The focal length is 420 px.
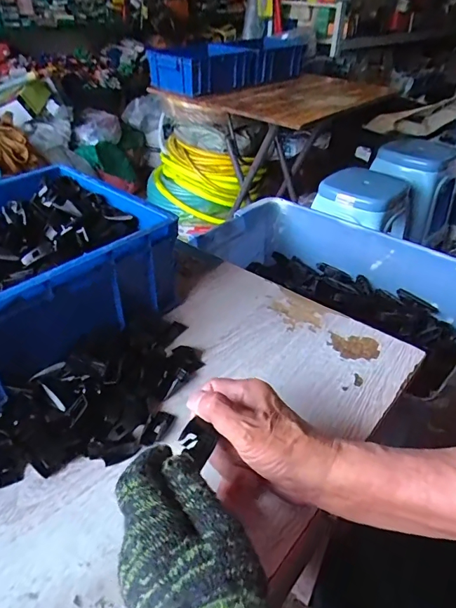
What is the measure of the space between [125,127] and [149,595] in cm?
274.2

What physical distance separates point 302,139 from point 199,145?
0.571 meters

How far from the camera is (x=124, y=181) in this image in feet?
7.730

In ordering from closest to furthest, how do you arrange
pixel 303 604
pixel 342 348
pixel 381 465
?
pixel 381 465 → pixel 342 348 → pixel 303 604

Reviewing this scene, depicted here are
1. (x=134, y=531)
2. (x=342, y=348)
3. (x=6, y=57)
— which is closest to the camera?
(x=134, y=531)

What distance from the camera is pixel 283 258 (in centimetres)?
101.5

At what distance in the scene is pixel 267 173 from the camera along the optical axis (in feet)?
6.663

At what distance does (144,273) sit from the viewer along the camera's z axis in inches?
19.41

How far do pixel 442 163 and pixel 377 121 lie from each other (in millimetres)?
348

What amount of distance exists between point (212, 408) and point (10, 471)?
202 mm

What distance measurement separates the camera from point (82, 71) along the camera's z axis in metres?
2.413

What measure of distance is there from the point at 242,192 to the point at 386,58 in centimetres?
133.4

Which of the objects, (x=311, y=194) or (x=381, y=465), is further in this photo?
(x=311, y=194)

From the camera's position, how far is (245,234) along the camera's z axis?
2.997 ft

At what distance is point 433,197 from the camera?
191.3cm

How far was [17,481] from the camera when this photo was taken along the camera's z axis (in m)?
0.370

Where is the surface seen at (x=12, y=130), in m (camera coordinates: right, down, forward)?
(-0.919, -0.737, 1.796)

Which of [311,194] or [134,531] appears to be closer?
[134,531]

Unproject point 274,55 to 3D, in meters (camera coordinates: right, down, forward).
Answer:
(0.187, -0.996, 1.695)

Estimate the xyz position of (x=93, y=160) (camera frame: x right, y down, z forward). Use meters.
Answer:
(-0.707, -0.755, 2.220)

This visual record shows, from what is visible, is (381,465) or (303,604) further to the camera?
(303,604)

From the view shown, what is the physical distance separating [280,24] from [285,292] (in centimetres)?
219.5

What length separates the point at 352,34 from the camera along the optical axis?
207.6 cm
